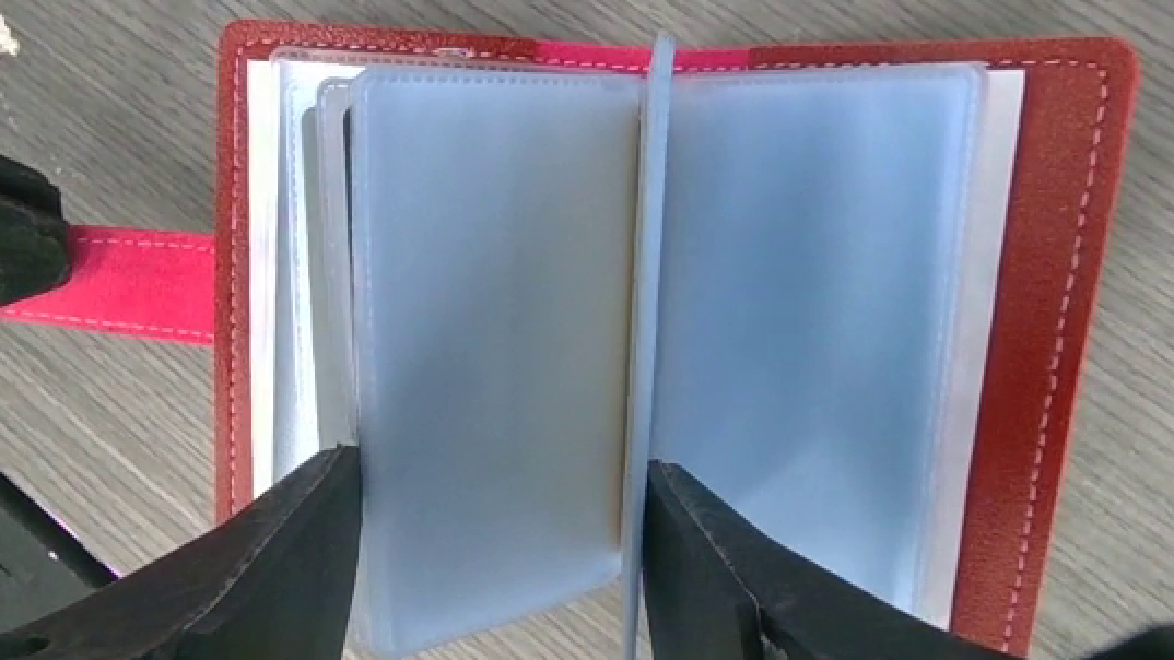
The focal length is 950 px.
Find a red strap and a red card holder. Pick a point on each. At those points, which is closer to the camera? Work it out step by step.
Red strap: pixel (141, 287), depth ~ 17.7 cm
Red card holder: pixel (1081, 68), depth ~ 14.5 cm
Depths: 14.5 < 17.7
Closer: red card holder
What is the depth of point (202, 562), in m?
0.10
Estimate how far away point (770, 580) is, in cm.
9.4
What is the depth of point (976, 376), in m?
0.15
